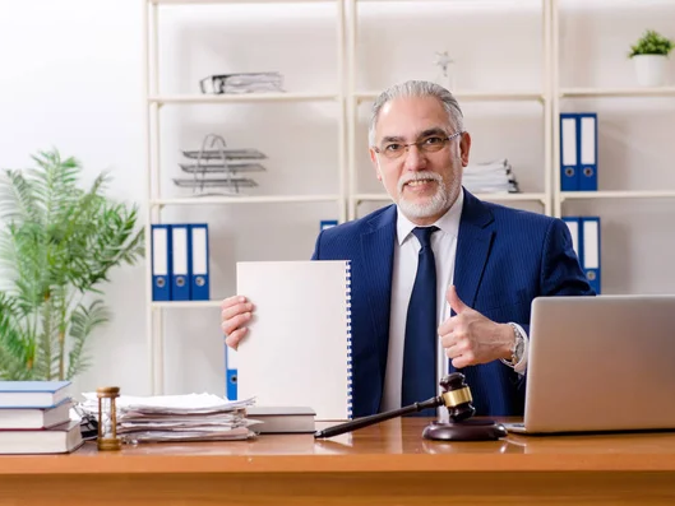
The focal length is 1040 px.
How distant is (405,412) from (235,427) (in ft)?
0.95

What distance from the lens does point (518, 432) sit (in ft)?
5.95

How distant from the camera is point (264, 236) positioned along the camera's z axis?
4.55 metres

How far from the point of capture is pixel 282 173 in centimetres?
453

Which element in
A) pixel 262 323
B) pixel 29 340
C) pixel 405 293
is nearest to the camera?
pixel 262 323

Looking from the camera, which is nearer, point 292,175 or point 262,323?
point 262,323

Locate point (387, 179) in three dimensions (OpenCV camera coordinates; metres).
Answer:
(0.13, -0.19, 2.63)

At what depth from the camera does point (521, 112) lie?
14.7 ft

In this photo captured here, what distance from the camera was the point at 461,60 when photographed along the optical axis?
14.7 feet

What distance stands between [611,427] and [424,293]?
82 cm

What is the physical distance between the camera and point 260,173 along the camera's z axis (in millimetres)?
4515

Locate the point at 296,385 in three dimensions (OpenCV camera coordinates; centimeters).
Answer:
(-8, 28, 216)

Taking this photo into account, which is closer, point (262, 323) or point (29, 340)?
point (262, 323)

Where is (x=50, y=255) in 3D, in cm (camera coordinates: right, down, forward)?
(-116, 1, 421)

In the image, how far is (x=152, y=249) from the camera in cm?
419

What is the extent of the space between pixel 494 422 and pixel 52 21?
3436 millimetres

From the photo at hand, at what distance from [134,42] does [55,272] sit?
1078 millimetres

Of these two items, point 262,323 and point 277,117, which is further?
point 277,117

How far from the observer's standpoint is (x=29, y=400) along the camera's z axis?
1.63m

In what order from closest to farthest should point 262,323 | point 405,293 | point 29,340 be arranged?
point 262,323 < point 405,293 < point 29,340

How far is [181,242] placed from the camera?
165 inches

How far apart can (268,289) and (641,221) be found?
275 cm

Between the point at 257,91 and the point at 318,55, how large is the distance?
0.42 meters
